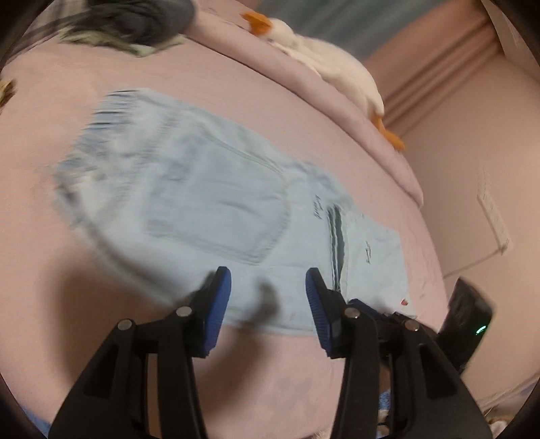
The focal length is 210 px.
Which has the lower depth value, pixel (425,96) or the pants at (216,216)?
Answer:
That would be the pants at (216,216).
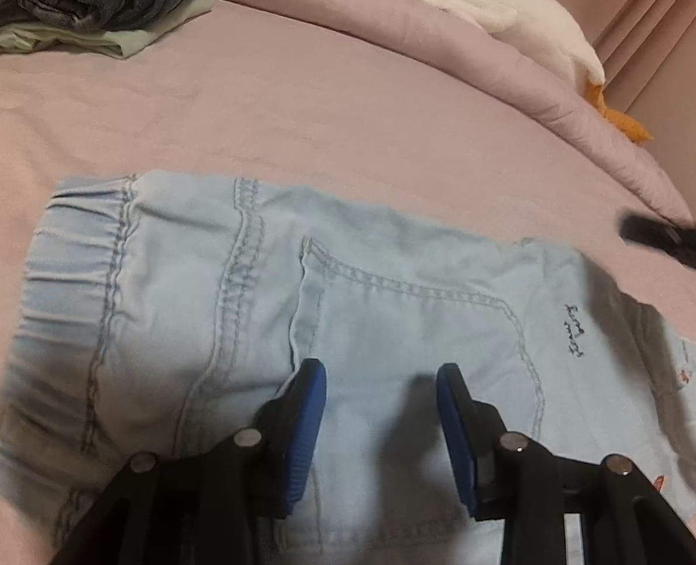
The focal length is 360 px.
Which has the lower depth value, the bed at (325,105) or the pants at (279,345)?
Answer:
That would be the pants.
